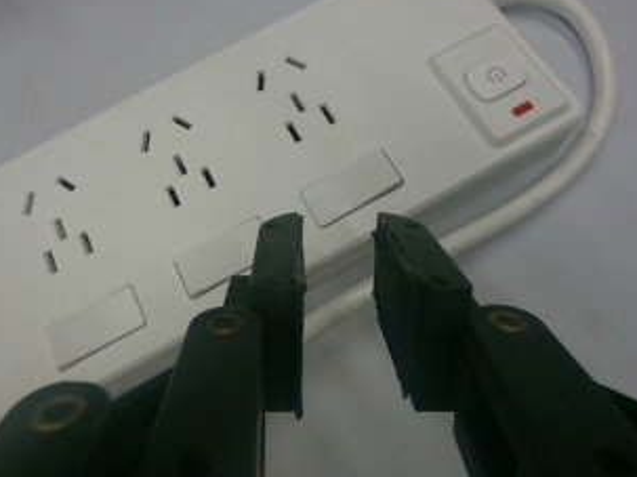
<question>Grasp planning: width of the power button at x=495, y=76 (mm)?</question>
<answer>18 mm</answer>
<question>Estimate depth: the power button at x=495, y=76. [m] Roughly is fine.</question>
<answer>0.14 m</answer>
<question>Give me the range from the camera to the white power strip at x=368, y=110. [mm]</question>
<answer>149 mm</answer>
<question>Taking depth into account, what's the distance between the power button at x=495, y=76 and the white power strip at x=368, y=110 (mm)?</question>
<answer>41 mm</answer>
